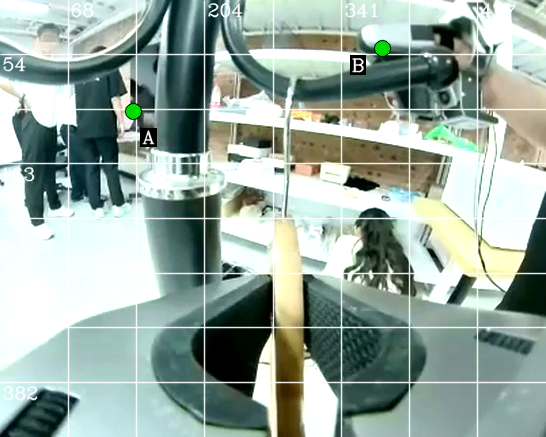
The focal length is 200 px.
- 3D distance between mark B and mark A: 272 cm
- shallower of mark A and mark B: Mark B
